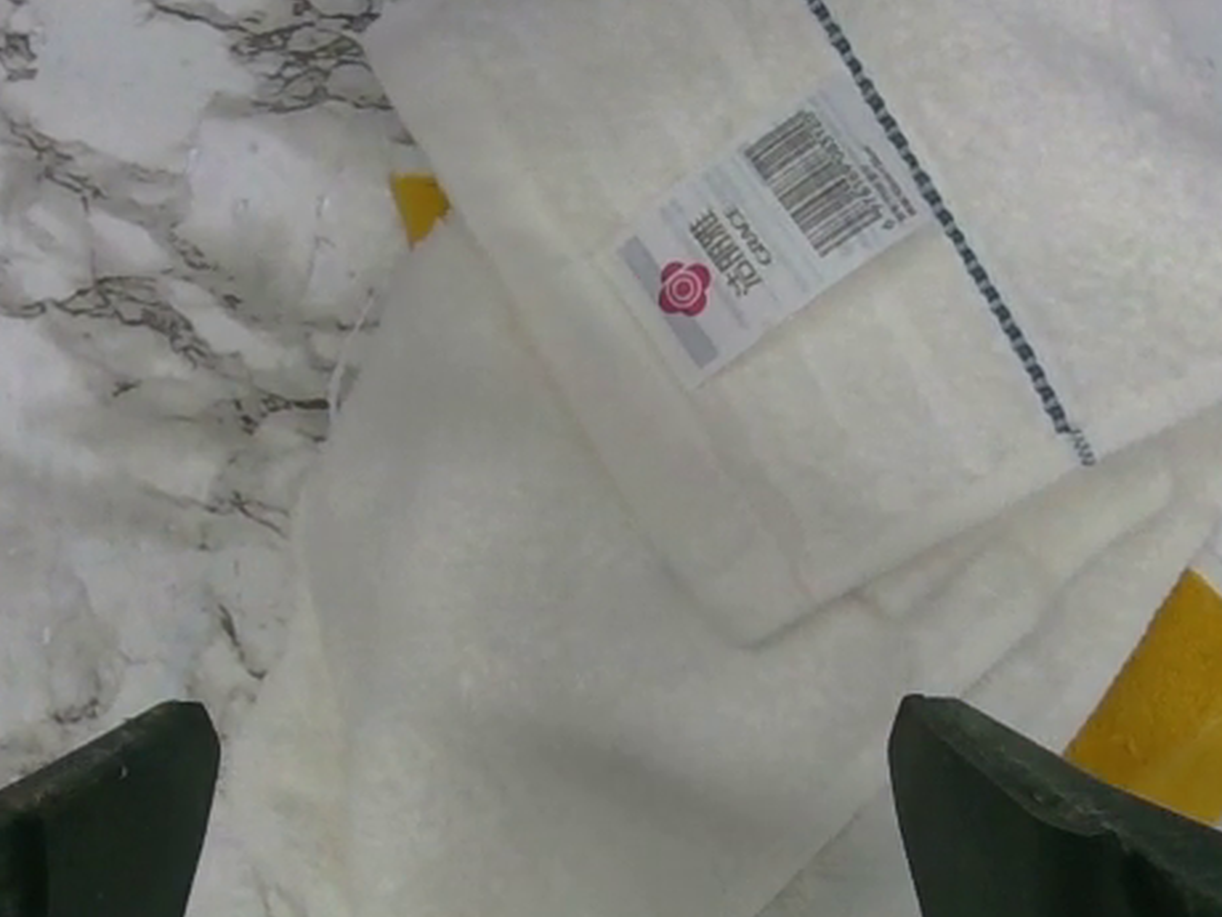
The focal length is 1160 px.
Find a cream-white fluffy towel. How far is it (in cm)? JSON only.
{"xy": [859, 134], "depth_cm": 18.5}
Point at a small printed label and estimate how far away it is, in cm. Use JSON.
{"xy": [798, 205], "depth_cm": 18.5}
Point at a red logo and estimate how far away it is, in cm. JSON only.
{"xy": [686, 277], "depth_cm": 18.8}
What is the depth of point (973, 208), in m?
0.183
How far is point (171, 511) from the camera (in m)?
0.282
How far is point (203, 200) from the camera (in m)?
0.271
